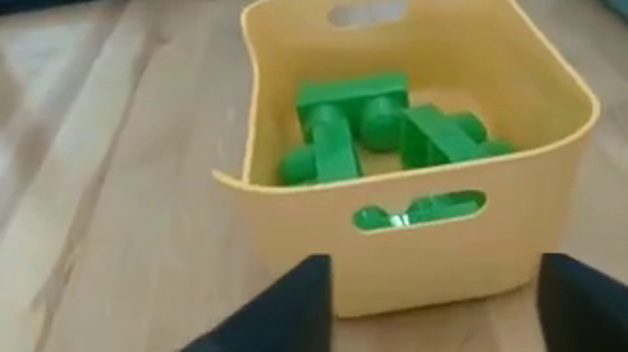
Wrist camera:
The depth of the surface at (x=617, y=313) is 76 millimeters.
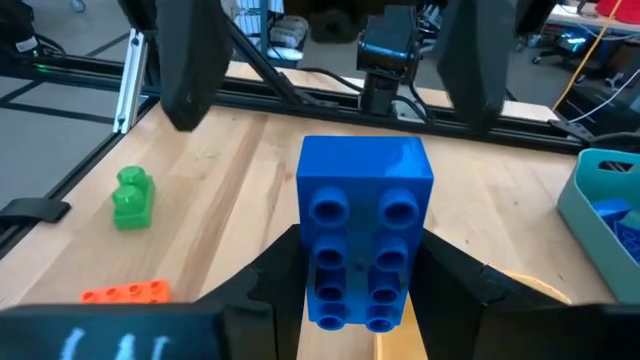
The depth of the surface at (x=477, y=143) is 519 millimeters.
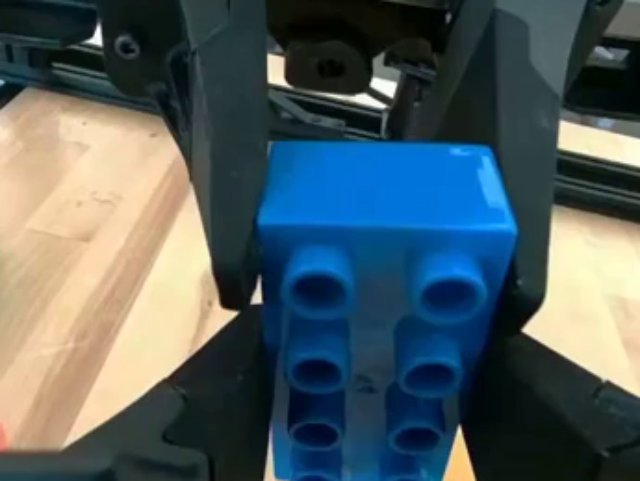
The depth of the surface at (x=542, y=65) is 86 millimeters.
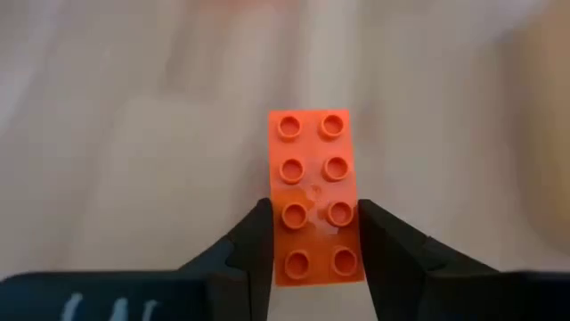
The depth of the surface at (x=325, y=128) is 107 millimeters.
